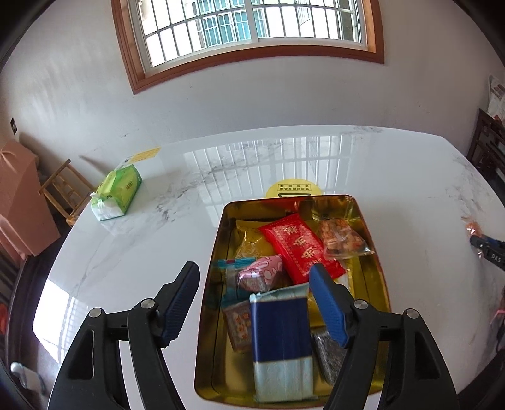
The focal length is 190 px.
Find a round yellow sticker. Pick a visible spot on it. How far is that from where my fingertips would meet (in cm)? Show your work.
Where the fingertips would meet: at (252, 264), depth ~ 13.1 cm
Round yellow sticker: at (294, 189), depth ~ 33.5 cm
Forward = object depth - fingertip depth = 33.5 - 13.1 = 20.4 cm
Right of the fingertips ~ 7.2 cm
Down from the fingertips ~ -7.6 cm
Total distance = sqrt(forward**2 + right**2 + down**2) = sqrt(20.4**2 + 7.2**2 + (-7.6)**2) = 22.9 cm
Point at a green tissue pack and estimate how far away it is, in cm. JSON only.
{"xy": [117, 192], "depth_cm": 35.1}
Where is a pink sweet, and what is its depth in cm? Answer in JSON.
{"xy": [262, 273], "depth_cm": 17.8}
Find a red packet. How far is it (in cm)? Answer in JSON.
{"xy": [300, 249], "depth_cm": 21.1}
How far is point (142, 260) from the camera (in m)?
0.273
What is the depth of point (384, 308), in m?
0.136
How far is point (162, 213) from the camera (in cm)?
34.6
